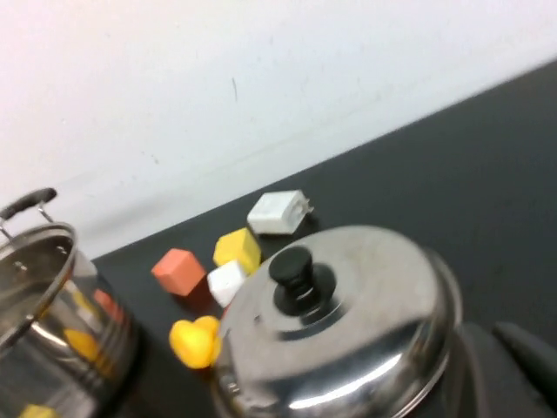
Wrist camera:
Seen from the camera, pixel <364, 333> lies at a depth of 0.380 meters.
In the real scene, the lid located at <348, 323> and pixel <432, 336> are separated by 0.060 meters, point to point.
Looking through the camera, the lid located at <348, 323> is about 0.390 meters away.
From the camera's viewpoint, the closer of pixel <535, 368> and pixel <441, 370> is pixel <535, 368>.
